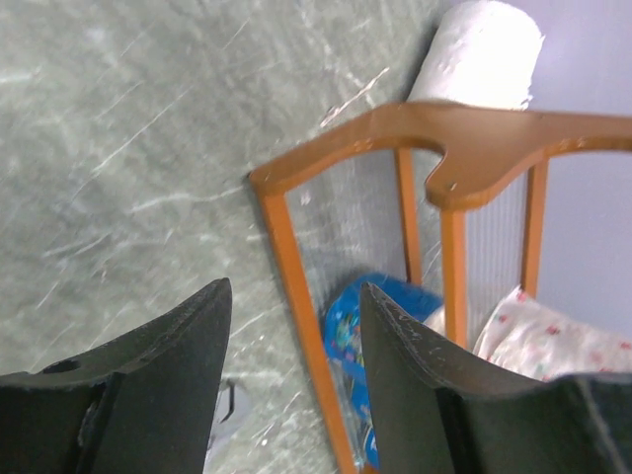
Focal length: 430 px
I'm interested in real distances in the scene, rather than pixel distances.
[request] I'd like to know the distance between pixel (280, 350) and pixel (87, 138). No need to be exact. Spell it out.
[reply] Twenty-six centimetres
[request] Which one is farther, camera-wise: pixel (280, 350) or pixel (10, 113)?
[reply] Pixel (280, 350)
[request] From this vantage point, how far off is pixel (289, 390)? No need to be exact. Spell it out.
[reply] Forty-five centimetres
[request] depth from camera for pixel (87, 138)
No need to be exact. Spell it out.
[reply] Twenty-six centimetres
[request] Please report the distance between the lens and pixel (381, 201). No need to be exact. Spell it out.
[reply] Forty-seven centimetres
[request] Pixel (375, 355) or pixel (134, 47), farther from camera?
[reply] Pixel (134, 47)
